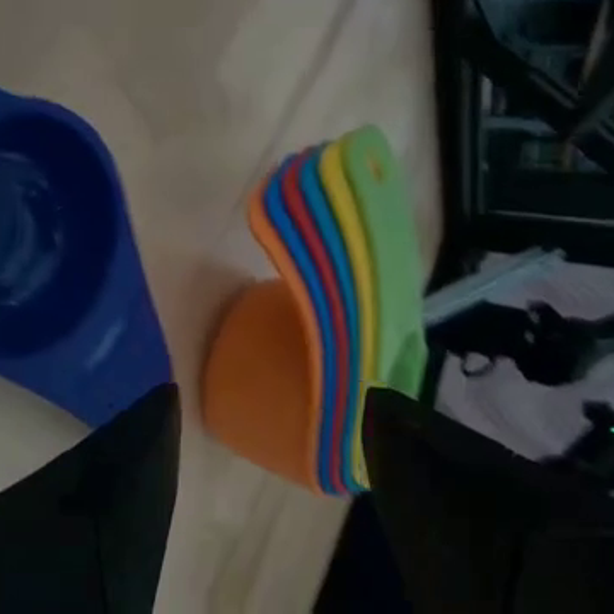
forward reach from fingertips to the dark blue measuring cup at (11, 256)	0.025 m
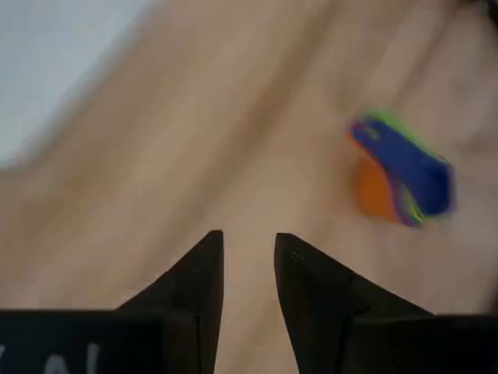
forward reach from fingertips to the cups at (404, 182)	0.195 m
